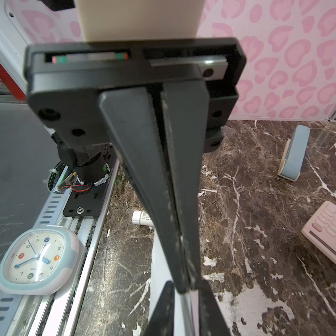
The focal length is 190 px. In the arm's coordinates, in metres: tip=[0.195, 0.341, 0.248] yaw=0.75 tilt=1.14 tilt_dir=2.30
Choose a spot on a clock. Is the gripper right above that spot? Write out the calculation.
Clock: pixel (37, 259)
Going straight down, the gripper lands at: (183, 276)
Offset right in the picture ≈ -0.225 m
Offset up in the picture ≈ 0.063 m
Picture right, in the arm's axes = (cos(yaw), sin(yaw)) = (cos(0.75), sin(0.75)) = (0.732, 0.682)
Picture up, in the arm's axes = (-sin(yaw), cos(yaw)) = (-0.682, 0.732)
Move = offset right × picture right + offset up × picture up = -0.225 × (0.732, 0.682) + 0.063 × (-0.682, 0.732) = (-0.208, -0.107) m
New position = tip + move = (0.195, 0.341) + (-0.208, -0.107) = (-0.013, 0.234) m
Distance to move = √((-0.208)² + (-0.107)²) = 0.234 m
Lined up (within 0.02 m)? 0.234 ≥ 0.02, so no
